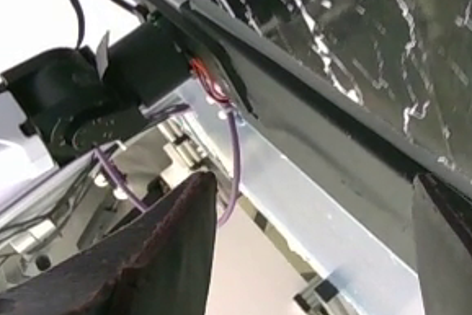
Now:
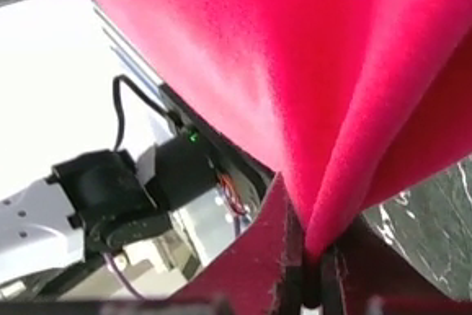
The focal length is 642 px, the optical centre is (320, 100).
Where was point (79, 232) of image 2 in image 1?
[35, 140]
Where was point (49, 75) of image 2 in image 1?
[34, 3]
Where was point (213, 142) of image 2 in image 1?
[177, 25]
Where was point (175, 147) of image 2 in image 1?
[140, 36]
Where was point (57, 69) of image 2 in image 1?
out of view
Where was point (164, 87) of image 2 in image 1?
out of view
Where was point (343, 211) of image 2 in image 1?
on the gripper
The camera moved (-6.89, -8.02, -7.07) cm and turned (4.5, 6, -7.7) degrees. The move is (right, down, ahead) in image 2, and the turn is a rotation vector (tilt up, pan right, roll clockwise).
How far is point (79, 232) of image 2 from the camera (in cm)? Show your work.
Same point in image 1: (35, 140)
Lens distortion: small
Without the rotation = (35, 140) rotated by (-4.5, -6, 7.7) degrees = (-58, 149)
Shift in x = -58 - 79 = -137 px
Pixels from centre = -58 - 320 = -378 px
Depth = (focal length · move right - pixels from centre · move ahead) / shift = (642 · (-6.89) - (-378) · (-7.07)) / (-137) = (-4423.38 - 2672.46) / (-137) = -7095.84 / (-137) = 51.8 cm
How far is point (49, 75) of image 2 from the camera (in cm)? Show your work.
Same point in image 1: (34, 3)
Lens distortion: small
Without the rotation = (34, 3) rotated by (-4.5, -6, 7.7) degrees = (-34, 7)
Shift in x = -34 - 49 = -83 px
Pixels from centre = -34 - 320 = -354 px
Depth = (focal length · move right - pixels from centre · move ahead) / shift = (642 · (-6.89) - (-354) · (-7.07)) / (-83) = (-4423.38 - 2502.78) / (-83) = -6926.16 / (-83) = 83.4 cm
